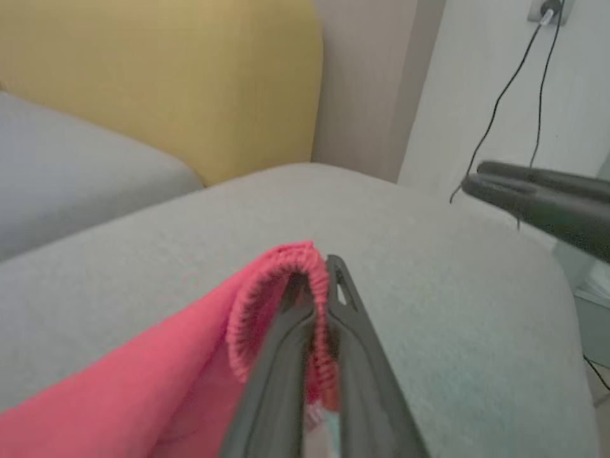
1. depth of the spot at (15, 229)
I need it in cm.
40.5 cm
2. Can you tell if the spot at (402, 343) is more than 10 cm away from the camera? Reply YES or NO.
YES
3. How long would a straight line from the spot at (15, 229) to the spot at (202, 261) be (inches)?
11.8 in
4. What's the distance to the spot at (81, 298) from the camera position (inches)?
9.7 in
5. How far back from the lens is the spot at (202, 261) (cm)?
29.7 cm
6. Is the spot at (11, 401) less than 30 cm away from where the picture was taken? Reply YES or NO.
YES
